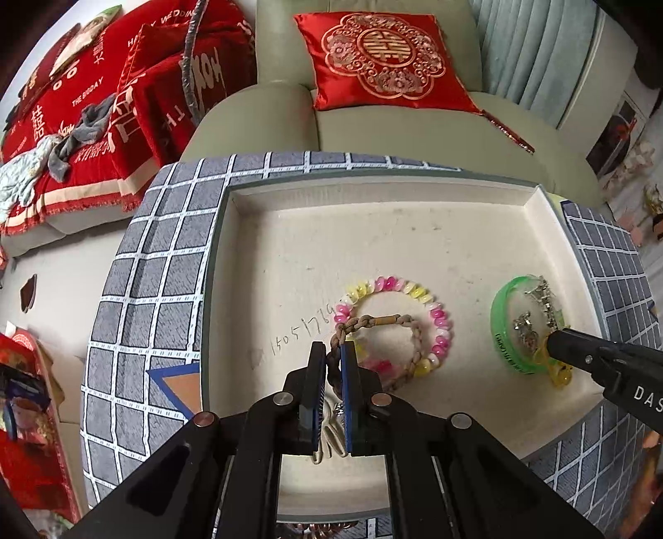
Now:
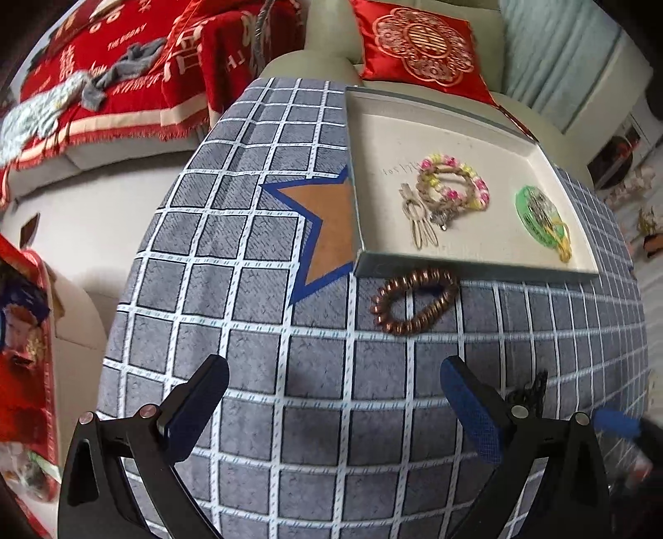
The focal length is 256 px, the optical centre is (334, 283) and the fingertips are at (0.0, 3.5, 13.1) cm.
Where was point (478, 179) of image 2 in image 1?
[434, 308]
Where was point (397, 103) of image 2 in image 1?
[311, 188]
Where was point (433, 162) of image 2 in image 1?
[354, 304]
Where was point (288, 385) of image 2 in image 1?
out of view
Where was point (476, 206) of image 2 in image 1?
[423, 372]
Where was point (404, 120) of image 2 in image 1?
[330, 207]
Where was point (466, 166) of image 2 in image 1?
[416, 288]
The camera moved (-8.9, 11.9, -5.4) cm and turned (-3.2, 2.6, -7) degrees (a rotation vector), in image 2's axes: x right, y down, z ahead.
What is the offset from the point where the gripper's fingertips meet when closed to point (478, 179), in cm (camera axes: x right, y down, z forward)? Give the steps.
In image 1: (434, 308)
Lens distortion: too large to triangulate
Estimated depth ≈ 20.9 cm
Right of the camera ≈ 14.3 cm
Down from the camera ≈ -10.3 cm
Offset = (right, down, depth) - fingertips = (14.3, -10.3, 20.9) - (0.0, 3.5, 13.1) = (14.3, -13.8, 7.8) cm
Is that point where the fingertips would close? no
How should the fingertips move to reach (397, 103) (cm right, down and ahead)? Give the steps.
In image 1: (311, 188)
Lens distortion: too large to triangulate
Estimated depth ≈ 23.1 cm
Right of the camera ≈ 7.1 cm
Down from the camera ≈ -20.3 cm
Offset = (right, down, depth) - fingertips = (7.1, -20.3, 23.1) - (0.0, 3.5, 13.1) = (7.1, -23.8, 10.0) cm
Is that point where the fingertips would close? no
